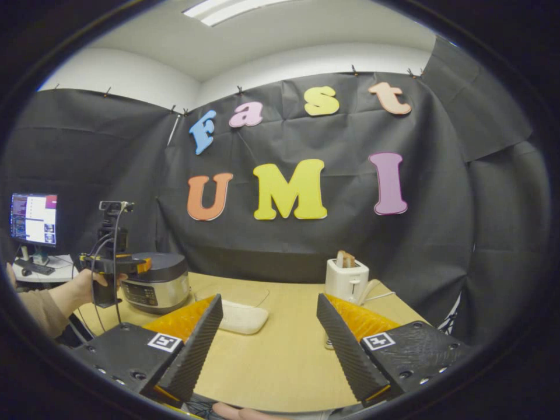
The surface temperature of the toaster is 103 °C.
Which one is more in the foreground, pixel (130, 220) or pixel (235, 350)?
Pixel (235, 350) is closest.
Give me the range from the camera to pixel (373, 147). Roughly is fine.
Its depth is about 79 cm.
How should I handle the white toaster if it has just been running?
Avoid touching the hot top slots.
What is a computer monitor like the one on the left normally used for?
It is used to display text and images from a computer.
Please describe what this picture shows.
A fisheye view past two gripper fingers shows a wooden table with a rice cooker and a toaster, a person's hand holding a device on the left, and colourful letters reading "Fast UMI" on a black cloth backdrop.
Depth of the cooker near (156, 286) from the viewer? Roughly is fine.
Somewhere near 42 cm.
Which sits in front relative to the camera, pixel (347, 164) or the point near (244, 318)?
The point near (244, 318).
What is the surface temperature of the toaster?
103 °C
